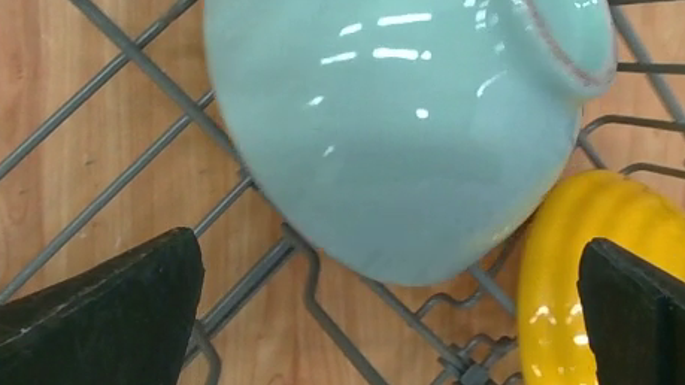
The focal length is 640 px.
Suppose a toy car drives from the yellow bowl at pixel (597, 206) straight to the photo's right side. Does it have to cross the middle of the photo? No
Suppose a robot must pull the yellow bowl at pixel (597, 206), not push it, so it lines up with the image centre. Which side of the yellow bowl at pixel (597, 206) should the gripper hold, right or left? Left
